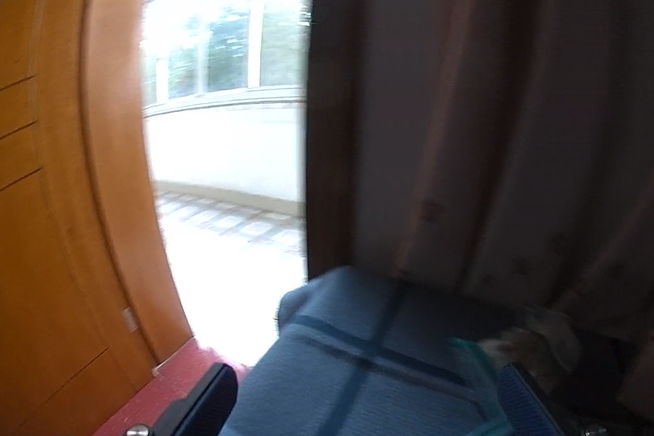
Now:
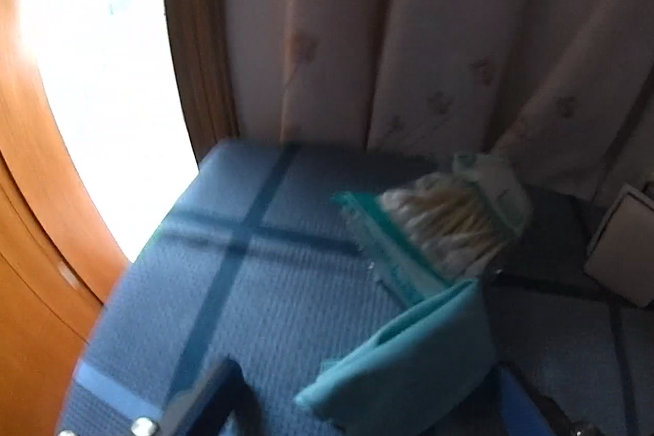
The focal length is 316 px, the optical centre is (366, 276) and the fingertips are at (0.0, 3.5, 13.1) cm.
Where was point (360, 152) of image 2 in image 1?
[453, 295]
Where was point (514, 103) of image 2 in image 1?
[576, 268]
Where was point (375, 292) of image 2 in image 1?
[469, 408]
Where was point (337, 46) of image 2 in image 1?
[455, 215]
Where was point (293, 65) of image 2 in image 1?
[418, 223]
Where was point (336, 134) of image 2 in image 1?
[441, 281]
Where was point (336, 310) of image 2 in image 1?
[439, 417]
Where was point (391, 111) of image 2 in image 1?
[486, 271]
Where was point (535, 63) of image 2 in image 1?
[595, 237]
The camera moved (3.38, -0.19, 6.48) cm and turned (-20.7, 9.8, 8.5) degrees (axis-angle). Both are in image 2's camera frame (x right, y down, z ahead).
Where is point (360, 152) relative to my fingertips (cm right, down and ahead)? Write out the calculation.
Same point in image 1: (453, 295)
Lens distortion: too large to triangulate
Estimated depth ≈ 22.8 cm
Right of the camera ≈ -0.5 cm
Down from the camera ≈ -9.4 cm
Offset = (right, down, depth) - fingertips = (-0.5, -9.4, 22.8) - (0.0, 3.5, 13.1) = (-0.5, -12.9, 9.7) cm
Is that point where the fingertips would close? no
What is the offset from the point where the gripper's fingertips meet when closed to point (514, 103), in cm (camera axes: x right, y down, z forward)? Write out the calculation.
Same point in image 1: (576, 268)
Lens distortion: too large to triangulate
Estimated depth ≈ 16.6 cm
Right of the camera ≈ 9.6 cm
Down from the camera ≈ -11.2 cm
Offset = (right, down, depth) - fingertips = (9.6, -11.2, 16.6) - (0.0, 3.5, 13.1) = (9.6, -14.7, 3.5) cm
Is that point where the fingertips would close? no
